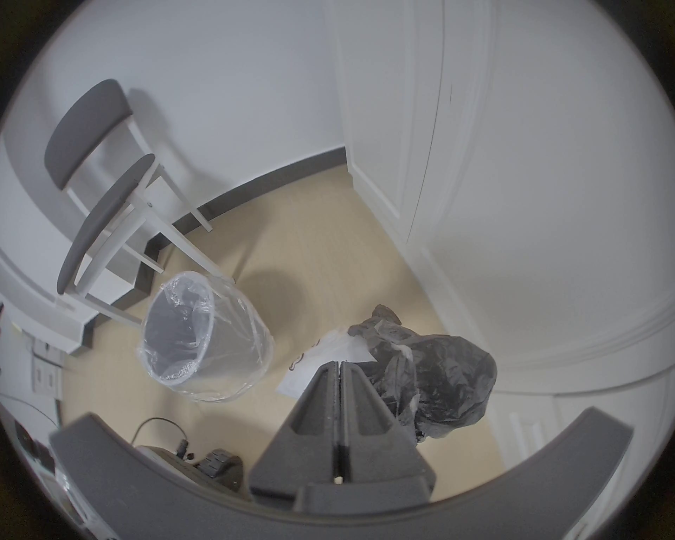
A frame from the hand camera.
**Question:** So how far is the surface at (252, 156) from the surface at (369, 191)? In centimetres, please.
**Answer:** 52.8 centimetres

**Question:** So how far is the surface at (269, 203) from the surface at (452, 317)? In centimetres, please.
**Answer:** 81.0 centimetres

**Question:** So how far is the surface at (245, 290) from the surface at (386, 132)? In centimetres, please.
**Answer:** 59.9 centimetres

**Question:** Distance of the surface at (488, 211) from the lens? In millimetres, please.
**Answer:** 185 millimetres

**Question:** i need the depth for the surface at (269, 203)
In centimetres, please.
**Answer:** 77.0 centimetres

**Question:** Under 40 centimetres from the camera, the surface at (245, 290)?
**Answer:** no

